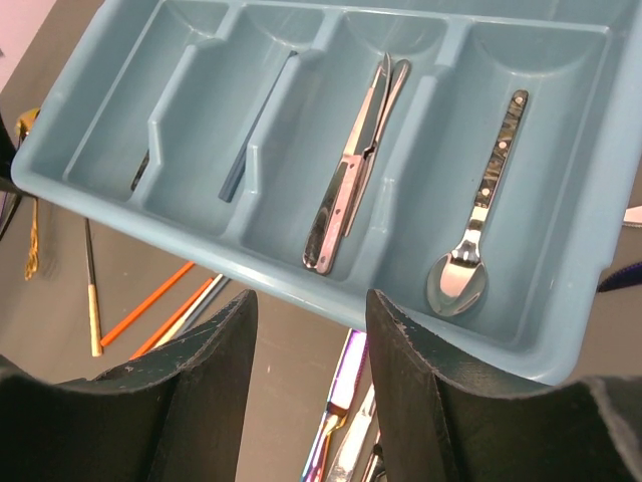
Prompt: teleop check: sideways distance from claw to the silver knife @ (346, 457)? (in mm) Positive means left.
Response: -24

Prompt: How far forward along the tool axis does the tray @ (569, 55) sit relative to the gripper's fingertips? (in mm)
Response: 244

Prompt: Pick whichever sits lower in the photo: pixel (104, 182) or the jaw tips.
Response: the jaw tips

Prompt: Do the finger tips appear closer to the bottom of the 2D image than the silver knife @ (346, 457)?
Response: no

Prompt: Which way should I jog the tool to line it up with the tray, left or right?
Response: right

